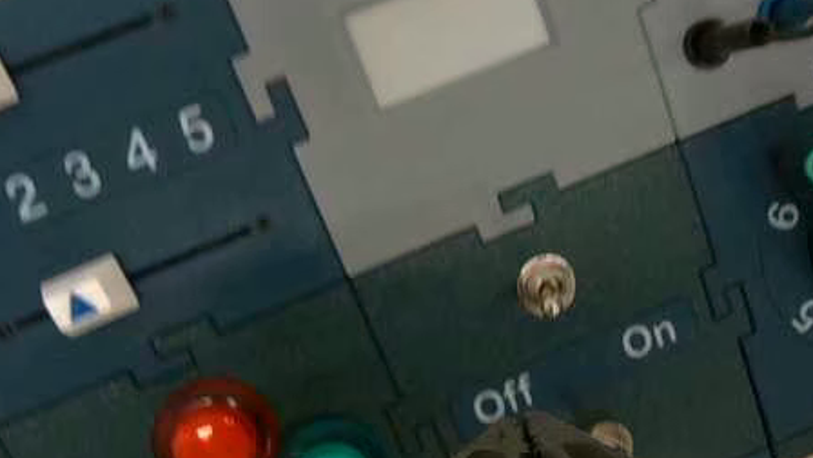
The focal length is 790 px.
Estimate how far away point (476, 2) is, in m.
0.204
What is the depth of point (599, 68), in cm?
21.3
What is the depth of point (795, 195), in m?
0.226
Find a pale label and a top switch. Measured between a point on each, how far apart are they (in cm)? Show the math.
Pale label: at (449, 28), depth ≈ 20.4 cm
Top switch: at (543, 284), depth ≈ 22.1 cm
Difference across the image ≈ 7.1 cm
Depth difference = 22.1 - 20.4 = 1.7 cm
Distance = √(difference across the image² + depth difference²) = √(7.1² + 1.7²) = 7.3 cm
